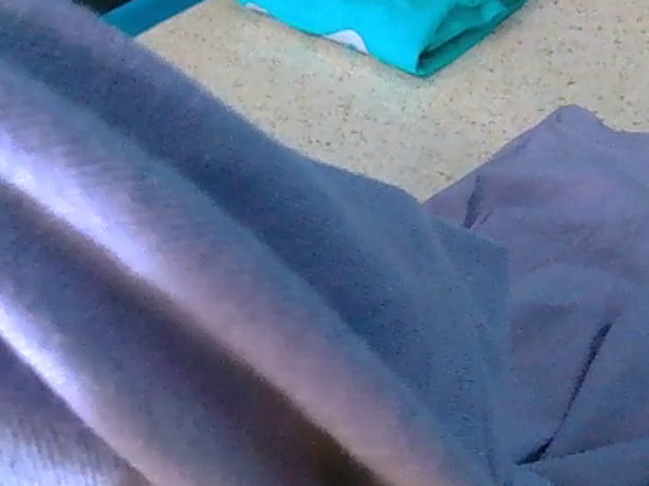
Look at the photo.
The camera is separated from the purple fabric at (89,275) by 5.6 cm.
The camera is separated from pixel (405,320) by 7.9 cm.
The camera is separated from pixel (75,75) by 6.1 cm.
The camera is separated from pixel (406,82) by 48.6 cm.
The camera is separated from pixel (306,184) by 7.3 cm.
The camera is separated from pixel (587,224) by 34.1 cm.
